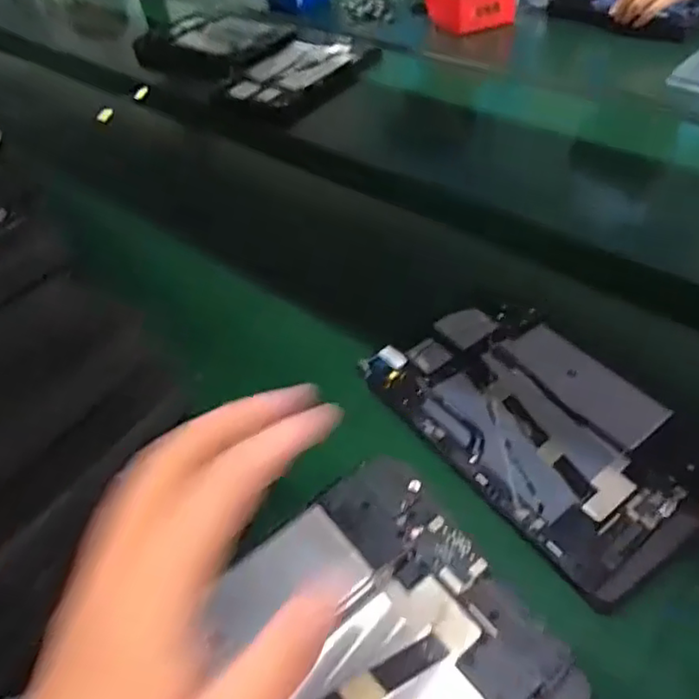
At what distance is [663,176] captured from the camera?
3.894 ft

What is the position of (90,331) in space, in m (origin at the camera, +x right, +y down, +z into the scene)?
(-0.109, -0.008, 0.283)

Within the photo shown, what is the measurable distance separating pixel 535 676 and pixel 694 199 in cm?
118.2

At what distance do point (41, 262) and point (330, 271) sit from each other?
1.926 feet

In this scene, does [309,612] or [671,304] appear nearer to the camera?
[309,612]

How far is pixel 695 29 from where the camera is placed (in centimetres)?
90.0

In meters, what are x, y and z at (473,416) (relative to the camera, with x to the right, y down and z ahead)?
(0.094, 0.050, 0.451)

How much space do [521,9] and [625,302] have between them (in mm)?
730

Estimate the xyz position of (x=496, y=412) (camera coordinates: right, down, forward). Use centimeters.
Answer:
(11.2, 4.7, 45.0)

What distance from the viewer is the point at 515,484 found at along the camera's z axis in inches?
15.99

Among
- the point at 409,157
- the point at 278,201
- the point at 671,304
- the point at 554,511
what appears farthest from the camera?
the point at 409,157

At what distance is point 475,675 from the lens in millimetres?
273

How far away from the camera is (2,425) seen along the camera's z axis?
276 mm

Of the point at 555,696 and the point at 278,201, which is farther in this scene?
the point at 278,201

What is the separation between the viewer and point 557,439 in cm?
42.7

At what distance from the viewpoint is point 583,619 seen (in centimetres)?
36.1

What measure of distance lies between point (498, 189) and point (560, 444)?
108.0 cm

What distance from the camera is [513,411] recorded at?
1.473 feet

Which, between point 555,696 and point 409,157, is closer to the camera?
point 555,696

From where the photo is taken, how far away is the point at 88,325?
28.1cm

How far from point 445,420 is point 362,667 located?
0.20 metres

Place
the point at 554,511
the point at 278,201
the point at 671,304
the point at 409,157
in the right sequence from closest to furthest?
the point at 554,511, the point at 671,304, the point at 278,201, the point at 409,157

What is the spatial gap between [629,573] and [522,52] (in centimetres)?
101.8
